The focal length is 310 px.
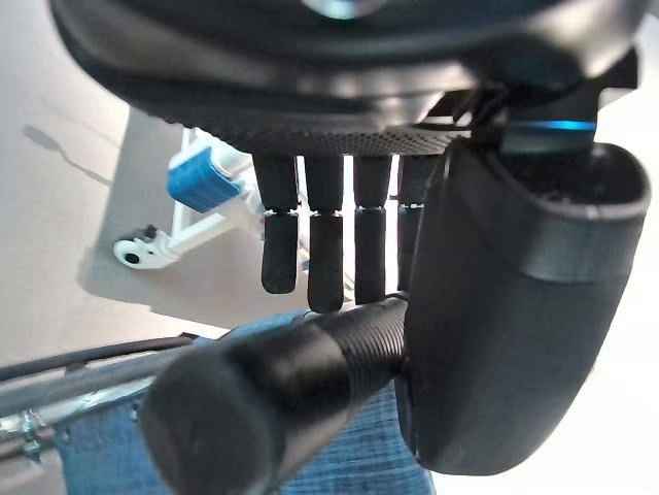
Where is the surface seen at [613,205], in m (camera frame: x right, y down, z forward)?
(0.046, -0.009, 0.053)

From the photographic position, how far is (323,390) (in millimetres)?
67

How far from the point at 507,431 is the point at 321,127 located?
0.270 ft

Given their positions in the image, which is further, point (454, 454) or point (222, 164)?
point (222, 164)

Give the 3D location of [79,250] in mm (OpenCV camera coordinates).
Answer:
(-591, -21, 697)

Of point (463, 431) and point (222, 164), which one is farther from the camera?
point (222, 164)

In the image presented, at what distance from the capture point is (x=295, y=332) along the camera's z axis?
7.4 cm

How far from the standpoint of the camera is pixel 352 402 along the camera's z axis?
0.246ft

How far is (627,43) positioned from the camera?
0.157 ft

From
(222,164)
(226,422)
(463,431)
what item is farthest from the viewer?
(222,164)

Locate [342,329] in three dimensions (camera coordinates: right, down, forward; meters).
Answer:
(-0.001, 0.019, 0.083)

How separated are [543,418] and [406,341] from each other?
0.116ft

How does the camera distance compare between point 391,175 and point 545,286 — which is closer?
point 545,286

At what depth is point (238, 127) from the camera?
0.065m

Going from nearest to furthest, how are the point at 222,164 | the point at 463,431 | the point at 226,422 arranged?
the point at 226,422
the point at 463,431
the point at 222,164

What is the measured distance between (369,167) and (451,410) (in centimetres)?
10.2

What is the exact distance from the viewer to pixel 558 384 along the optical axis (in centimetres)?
6.8

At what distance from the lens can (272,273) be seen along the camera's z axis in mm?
151

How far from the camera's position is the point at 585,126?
0.058m

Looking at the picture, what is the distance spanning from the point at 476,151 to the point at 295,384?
58 mm

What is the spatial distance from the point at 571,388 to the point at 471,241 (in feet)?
0.137

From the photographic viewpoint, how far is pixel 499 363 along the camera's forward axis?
0.066 m

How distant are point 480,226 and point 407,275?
8.7 cm
